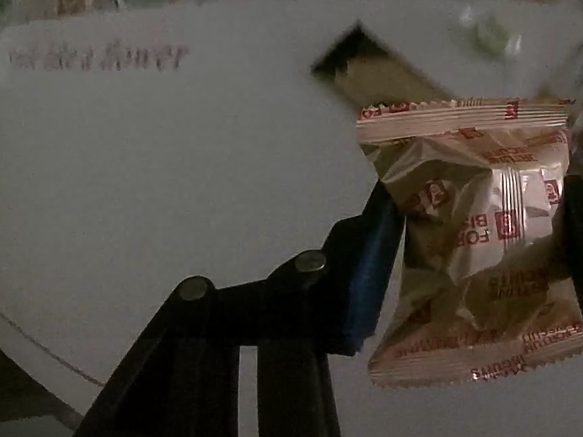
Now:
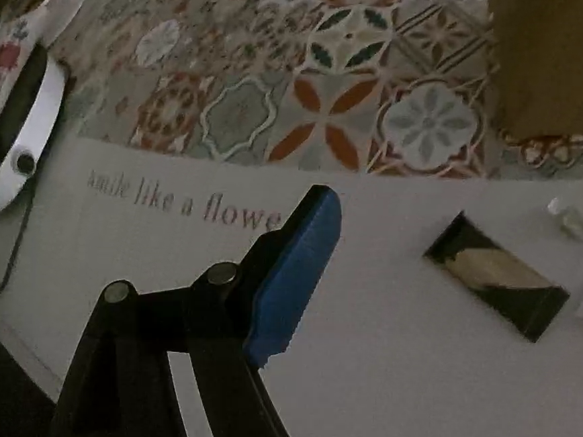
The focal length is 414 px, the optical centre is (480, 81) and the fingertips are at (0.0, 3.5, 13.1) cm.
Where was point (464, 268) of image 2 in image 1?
[352, 85]
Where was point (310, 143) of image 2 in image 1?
out of view
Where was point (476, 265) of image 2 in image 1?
[364, 81]
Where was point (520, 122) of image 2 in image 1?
out of view
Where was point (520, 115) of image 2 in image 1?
out of view
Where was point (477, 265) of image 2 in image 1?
[366, 81]
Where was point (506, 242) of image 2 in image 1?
[410, 55]
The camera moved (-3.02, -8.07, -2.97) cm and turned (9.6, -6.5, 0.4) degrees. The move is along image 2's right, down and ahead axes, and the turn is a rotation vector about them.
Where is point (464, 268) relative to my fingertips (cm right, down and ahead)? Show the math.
In image 1: (352, 85)
Lens distortion: too large to triangulate
Estimated depth ~ 24.1 cm
Right of the camera ~ -1.0 cm
Down from the camera ~ 11.8 cm
Offset = (right, down, depth) - fingertips = (-1.0, 11.8, 24.1) - (0.0, 3.5, 13.1) = (-1.0, 8.3, 11.0) cm
Between the fingers? no
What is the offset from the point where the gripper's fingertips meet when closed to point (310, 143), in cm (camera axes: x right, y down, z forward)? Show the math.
In image 1: out of view, so can't triangulate
Estimated depth ~ 30.8 cm
Right of the camera ~ -13.5 cm
Down from the camera ~ 5.0 cm
Offset = (right, down, depth) - fingertips = (-13.5, 5.0, 30.8) - (0.0, 3.5, 13.1) = (-13.5, 1.5, 17.7) cm
Between the fingers? no
